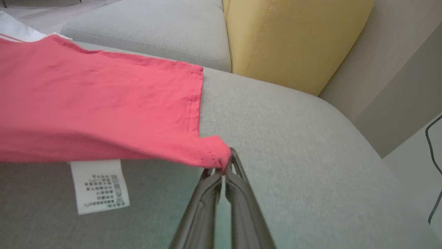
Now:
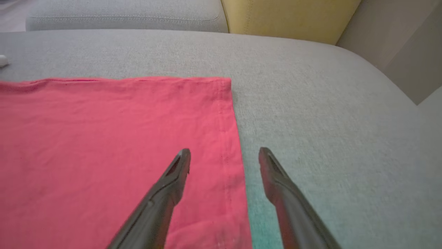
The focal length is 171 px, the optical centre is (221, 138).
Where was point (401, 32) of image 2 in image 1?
[368, 93]
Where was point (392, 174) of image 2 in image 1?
[342, 194]
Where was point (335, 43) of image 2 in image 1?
[318, 94]
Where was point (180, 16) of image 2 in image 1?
[193, 52]
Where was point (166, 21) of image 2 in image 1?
[182, 55]
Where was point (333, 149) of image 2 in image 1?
[297, 168]
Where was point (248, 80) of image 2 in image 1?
[240, 109]
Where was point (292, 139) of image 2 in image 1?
[267, 156]
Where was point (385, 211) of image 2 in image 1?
[332, 220]
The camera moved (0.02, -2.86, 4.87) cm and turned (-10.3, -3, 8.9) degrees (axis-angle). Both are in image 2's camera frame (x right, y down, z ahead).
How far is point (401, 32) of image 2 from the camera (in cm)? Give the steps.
Same point in image 1: (368, 93)
Lens distortion: too large to triangulate
Depth: about 33.8 cm
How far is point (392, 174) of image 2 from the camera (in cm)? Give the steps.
Same point in image 1: (342, 194)
Lens distortion: too large to triangulate
Depth: about 16.7 cm
